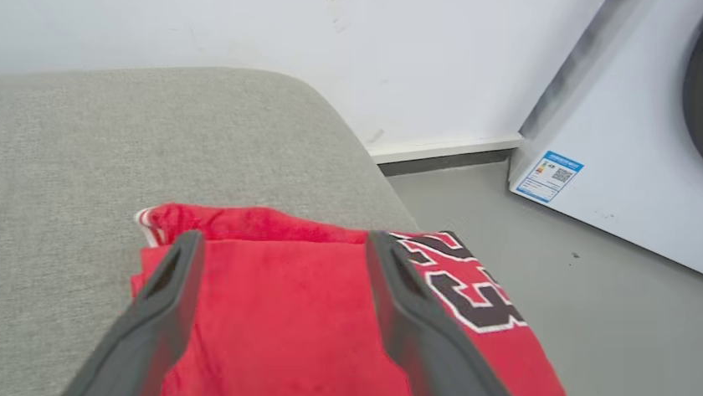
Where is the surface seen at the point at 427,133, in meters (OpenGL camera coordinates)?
(0.145, 0.127, -0.851)

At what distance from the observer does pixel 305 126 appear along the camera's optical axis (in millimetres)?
362

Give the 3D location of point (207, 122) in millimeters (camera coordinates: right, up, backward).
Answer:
(-115, 61, -318)

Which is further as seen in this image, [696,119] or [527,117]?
[527,117]

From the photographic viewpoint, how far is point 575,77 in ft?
2.73

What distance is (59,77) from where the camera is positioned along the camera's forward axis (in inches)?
12.70

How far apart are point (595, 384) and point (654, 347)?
0.545 feet

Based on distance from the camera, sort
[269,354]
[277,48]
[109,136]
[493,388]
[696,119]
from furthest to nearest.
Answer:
[696,119] → [277,48] → [109,136] → [269,354] → [493,388]

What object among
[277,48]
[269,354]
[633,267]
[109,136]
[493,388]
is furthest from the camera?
[633,267]

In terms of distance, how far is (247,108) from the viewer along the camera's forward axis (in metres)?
0.35

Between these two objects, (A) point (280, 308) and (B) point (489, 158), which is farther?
(B) point (489, 158)

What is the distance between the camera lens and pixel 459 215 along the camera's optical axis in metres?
0.87

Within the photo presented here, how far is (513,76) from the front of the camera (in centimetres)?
83.1

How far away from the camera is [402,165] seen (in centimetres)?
89.2

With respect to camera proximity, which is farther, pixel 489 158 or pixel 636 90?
pixel 489 158

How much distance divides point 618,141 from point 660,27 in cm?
20.3

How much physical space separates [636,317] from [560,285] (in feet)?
0.46

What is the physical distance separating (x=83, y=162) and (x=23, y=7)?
30.4cm

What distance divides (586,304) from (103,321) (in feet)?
2.72

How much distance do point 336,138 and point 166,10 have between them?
294 millimetres

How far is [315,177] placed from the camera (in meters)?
0.31

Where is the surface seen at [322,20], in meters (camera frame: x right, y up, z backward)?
(-0.042, 0.247, -0.582)

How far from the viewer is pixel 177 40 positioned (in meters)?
0.51
